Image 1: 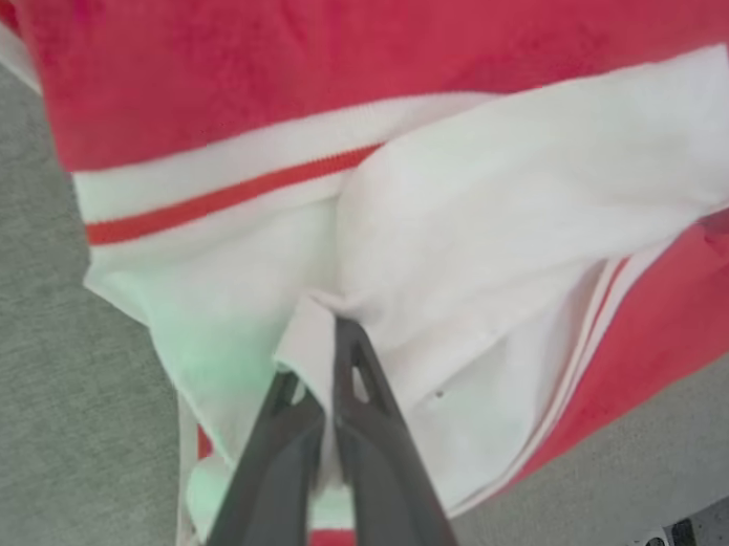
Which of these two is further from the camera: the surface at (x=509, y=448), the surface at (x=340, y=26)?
the surface at (x=509, y=448)
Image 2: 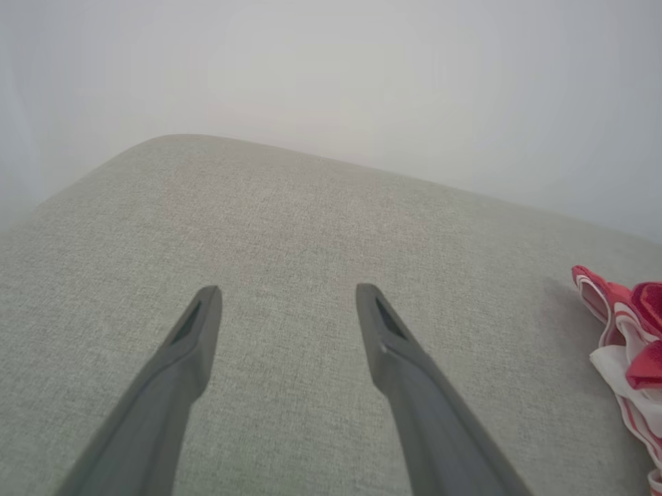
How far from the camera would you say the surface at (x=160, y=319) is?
20 centimetres
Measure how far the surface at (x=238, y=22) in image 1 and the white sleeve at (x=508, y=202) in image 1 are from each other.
8 centimetres
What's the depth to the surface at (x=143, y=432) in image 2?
6 centimetres
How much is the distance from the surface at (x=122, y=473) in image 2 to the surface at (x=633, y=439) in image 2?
27 centimetres
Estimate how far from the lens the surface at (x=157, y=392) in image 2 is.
7 centimetres
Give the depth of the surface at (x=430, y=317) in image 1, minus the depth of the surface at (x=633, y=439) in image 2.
-8 centimetres
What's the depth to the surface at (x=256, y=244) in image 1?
12 centimetres
